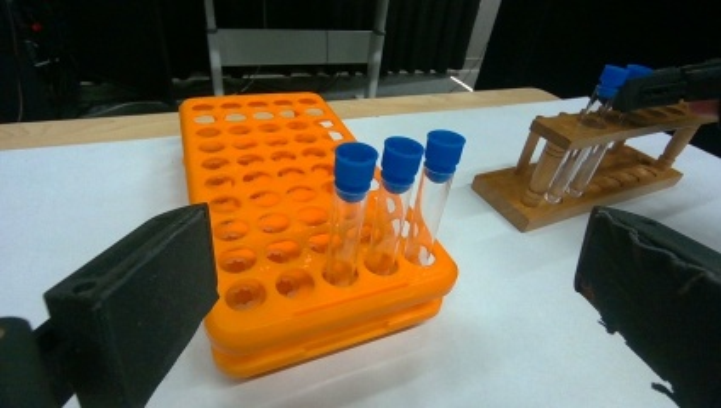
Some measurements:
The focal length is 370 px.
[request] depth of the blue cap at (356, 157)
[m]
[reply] around 0.141 metres
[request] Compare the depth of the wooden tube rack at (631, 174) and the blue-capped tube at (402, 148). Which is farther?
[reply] the wooden tube rack
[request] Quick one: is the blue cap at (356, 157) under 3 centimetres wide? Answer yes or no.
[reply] yes
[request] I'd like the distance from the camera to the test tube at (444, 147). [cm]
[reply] around 15.4 centimetres
